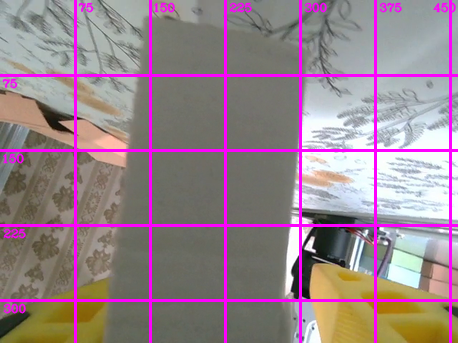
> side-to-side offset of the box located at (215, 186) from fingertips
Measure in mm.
Left: 4 millimetres
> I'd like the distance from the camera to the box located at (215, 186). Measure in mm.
52 millimetres
